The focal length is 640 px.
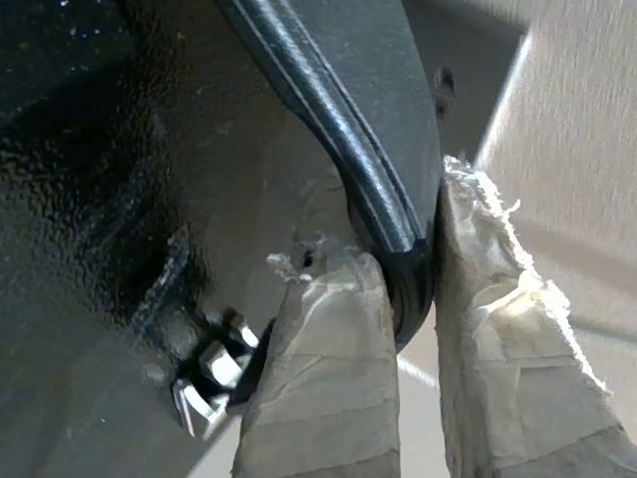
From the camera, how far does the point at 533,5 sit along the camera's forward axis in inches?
8.68

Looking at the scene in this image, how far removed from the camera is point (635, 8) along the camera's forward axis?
0.661 ft

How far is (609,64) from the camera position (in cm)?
22.5

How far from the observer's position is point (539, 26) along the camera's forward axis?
0.226 metres

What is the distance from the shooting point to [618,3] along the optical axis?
20.3cm

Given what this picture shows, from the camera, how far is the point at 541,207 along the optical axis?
1.021 feet
